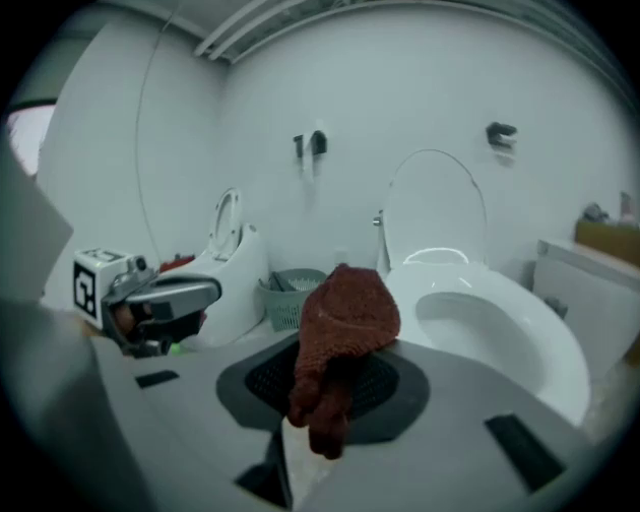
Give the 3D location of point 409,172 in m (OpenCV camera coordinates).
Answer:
(0.306, -0.287, 0.440)

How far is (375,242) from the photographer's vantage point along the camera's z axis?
2.769ft

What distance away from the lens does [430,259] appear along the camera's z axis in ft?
1.374

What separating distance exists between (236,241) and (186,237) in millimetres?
787

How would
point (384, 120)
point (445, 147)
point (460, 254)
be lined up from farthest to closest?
1. point (384, 120)
2. point (445, 147)
3. point (460, 254)

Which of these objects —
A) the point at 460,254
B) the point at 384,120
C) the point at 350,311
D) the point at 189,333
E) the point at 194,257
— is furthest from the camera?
the point at 194,257

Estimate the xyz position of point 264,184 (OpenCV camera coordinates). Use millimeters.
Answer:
(-416, -536, 1052)

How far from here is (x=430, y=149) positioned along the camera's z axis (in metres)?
0.403

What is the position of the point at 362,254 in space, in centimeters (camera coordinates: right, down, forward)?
(25.0, -0.9, 89.0)

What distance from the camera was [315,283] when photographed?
89.3cm

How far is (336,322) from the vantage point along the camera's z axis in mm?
74

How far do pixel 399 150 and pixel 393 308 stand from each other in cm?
92.1

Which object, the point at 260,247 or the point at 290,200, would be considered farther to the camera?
the point at 290,200

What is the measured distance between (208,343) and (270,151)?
1.267 meters

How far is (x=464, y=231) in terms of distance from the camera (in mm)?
373

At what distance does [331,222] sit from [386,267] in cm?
51.8

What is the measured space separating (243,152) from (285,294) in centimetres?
123.0

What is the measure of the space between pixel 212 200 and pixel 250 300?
1112 millimetres

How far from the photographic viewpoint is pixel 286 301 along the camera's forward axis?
24.45 inches

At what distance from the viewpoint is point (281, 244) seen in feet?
3.645

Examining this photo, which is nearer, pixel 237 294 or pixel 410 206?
pixel 410 206

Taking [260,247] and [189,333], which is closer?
[189,333]

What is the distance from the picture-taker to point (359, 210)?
33.06 inches
